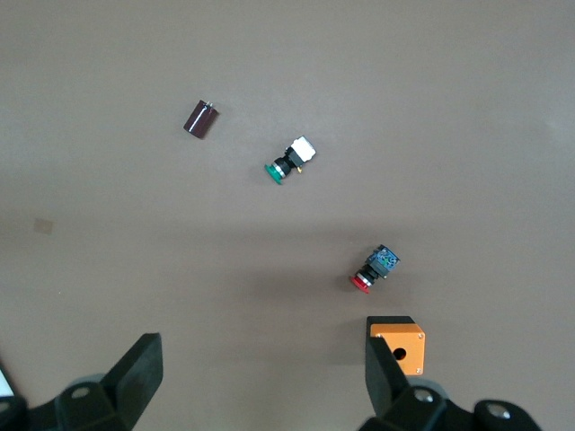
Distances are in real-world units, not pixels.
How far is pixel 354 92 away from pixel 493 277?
1.268 ft

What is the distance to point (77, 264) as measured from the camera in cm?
58.0

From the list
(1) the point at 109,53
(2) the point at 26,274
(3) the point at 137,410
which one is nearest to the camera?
(3) the point at 137,410

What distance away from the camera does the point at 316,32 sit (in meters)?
0.529

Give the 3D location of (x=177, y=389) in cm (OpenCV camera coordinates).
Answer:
(-19.9, 30.6, 61.2)

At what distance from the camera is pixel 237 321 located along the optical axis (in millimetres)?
594

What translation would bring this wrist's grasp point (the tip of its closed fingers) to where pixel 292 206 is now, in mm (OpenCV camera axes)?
(15, -76, 403)

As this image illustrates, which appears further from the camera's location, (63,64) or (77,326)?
(77,326)

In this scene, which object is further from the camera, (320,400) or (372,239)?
(320,400)

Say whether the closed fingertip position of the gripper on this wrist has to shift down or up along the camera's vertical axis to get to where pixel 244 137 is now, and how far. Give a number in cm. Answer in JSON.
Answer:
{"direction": "up", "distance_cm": 18.5}

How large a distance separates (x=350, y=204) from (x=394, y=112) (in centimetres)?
15.9

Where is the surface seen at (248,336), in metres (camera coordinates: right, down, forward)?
(-0.071, 0.206, 0.598)

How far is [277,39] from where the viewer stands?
1.738 ft

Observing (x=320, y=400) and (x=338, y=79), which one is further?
(x=320, y=400)

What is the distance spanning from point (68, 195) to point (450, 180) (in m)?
0.622

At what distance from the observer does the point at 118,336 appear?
59.8 cm

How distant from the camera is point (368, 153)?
1.820 feet

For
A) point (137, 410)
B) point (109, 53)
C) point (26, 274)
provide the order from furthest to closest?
point (26, 274)
point (109, 53)
point (137, 410)

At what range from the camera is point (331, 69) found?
1.760ft

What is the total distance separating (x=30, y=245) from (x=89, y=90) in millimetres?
276

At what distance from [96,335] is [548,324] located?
78.2cm

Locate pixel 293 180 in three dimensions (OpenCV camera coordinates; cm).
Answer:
(0.6, -5.9, 56.0)

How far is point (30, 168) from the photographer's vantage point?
0.557 meters

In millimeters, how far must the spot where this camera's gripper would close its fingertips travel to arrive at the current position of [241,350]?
476

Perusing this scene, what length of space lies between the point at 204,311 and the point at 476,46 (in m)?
0.610

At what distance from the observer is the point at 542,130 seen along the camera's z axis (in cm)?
55.0

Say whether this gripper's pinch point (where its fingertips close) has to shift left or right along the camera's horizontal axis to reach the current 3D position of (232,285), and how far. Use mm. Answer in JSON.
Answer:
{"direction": "left", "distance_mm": 86}
